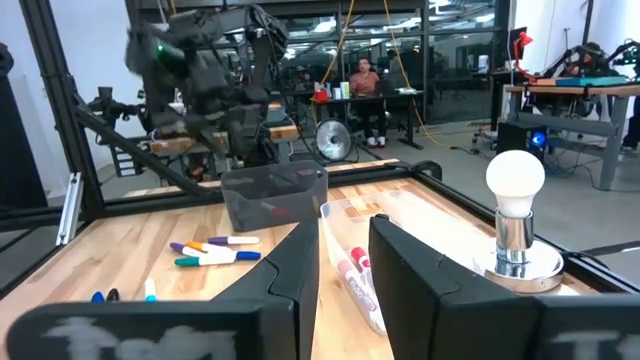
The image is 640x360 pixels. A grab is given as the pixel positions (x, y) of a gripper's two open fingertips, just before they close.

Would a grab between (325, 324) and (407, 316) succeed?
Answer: No

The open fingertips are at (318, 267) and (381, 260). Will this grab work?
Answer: Yes

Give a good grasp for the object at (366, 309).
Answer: [[328, 268], [372, 262]]

